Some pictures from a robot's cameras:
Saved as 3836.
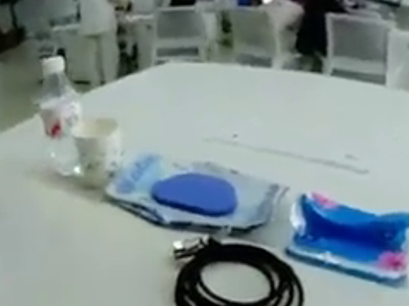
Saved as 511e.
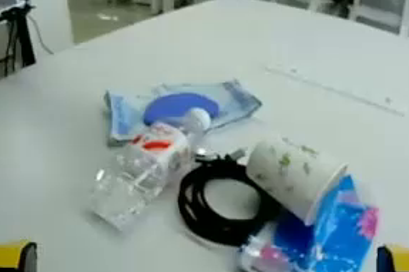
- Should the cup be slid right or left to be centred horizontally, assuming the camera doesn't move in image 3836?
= right
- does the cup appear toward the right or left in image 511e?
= right
